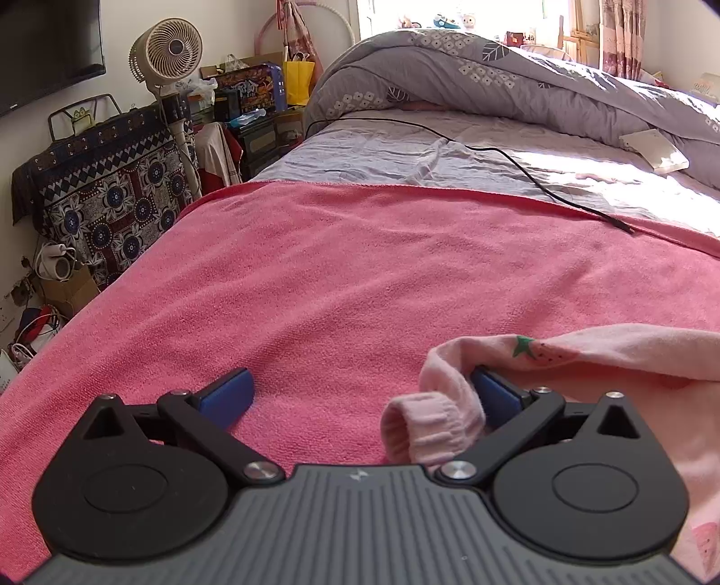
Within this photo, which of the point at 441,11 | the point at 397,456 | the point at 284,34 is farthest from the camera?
the point at 441,11

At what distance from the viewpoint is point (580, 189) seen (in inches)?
13.15

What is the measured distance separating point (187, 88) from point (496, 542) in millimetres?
1765

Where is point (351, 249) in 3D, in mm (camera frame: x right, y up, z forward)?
(-7, 30, 232)

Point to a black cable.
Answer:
[517, 166]

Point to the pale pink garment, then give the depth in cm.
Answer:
[585,359], 11.7 cm

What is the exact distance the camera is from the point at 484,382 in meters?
0.116

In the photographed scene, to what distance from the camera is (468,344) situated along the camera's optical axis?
0.428ft

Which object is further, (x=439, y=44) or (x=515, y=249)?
(x=439, y=44)

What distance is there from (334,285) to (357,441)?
4.11 inches

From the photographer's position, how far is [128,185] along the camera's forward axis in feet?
3.003

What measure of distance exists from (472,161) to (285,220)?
293 mm

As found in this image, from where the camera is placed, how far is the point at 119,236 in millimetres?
920

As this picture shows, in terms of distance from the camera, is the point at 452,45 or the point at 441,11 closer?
the point at 452,45

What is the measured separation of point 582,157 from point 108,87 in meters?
1.614

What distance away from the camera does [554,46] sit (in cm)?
147.1

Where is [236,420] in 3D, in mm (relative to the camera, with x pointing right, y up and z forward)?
(-49, -50, 118)

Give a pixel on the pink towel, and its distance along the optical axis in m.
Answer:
(315, 280), 0.203 m

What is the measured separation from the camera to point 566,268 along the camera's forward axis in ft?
0.669

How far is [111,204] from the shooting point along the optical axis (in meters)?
0.865
